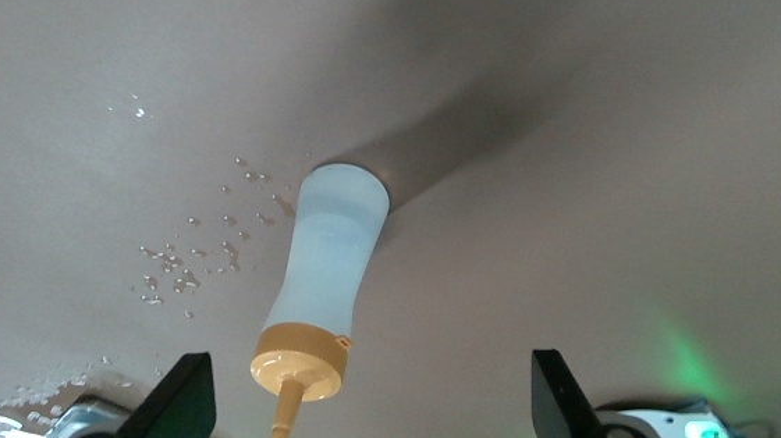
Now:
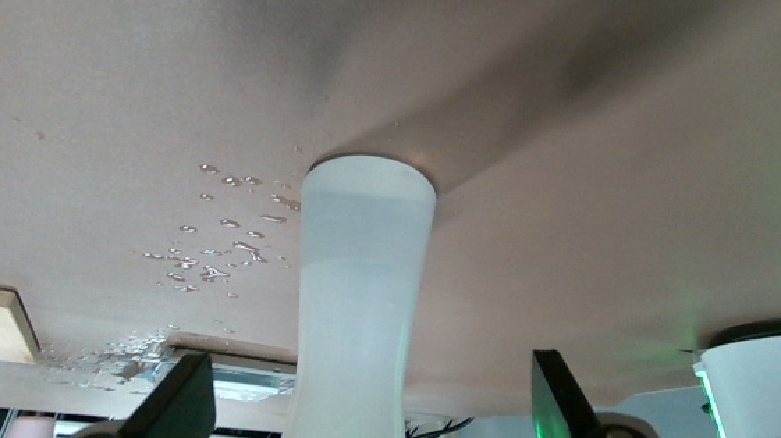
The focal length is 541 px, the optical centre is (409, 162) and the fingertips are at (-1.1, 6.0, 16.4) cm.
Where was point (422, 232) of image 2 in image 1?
[372, 242]
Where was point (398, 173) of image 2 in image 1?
[370, 184]
